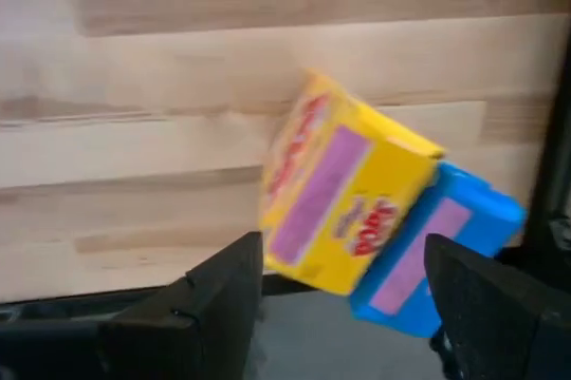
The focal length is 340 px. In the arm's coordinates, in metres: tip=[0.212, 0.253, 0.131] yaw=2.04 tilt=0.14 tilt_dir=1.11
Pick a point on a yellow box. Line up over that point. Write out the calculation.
Yellow box: pixel (341, 201)
Going straight down, the gripper lands at: (338, 208)
Error right in the picture ≈ 0.001 m
Error up in the picture ≈ 0.003 m
Picture right, in the arm's axes = (cos(yaw), sin(yaw)) = (cos(2.04), sin(2.04)) = (-0.452, 0.892)
Picture up, in the arm's axes = (-sin(yaw), cos(yaw)) = (-0.892, -0.452)
Move = error right × picture right + error up × picture up = 0.001 × (-0.452, 0.892) + 0.003 × (-0.892, -0.452) = (-0.003, 0.000) m
New position = tip + move = (0.212, 0.253) + (-0.003, 0.000) = (0.209, 0.253) m
Distance to move = √((-0.003)² + 0.000²) = 0.003 m
Lined up before the move (within 0.02 m)? 0.003 < 0.02, so yes
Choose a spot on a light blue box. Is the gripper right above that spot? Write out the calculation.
Light blue box: pixel (477, 224)
Going straight down, the gripper lands at: (338, 208)
Error right in the picture ≈ 0.054 m
Error up in the picture ≈ -0.006 m
Picture right, in the arm's axes = (cos(yaw), sin(yaw)) = (cos(2.04), sin(2.04)) = (-0.452, 0.892)
Picture up, in the arm's axes = (-sin(yaw), cos(yaw)) = (-0.892, -0.452)
Move = error right × picture right + error up × picture up = 0.054 × (-0.452, 0.892) + (-0.006) × (-0.892, -0.452) = (-0.019, 0.051) m
New position = tip + move = (0.212, 0.253) + (-0.019, 0.051) = (0.193, 0.304) m
Distance to move = √((-0.019)² + 0.051²) = 0.054 m
Lined up (within 0.02 m)? 0.054 ≥ 0.02, so no
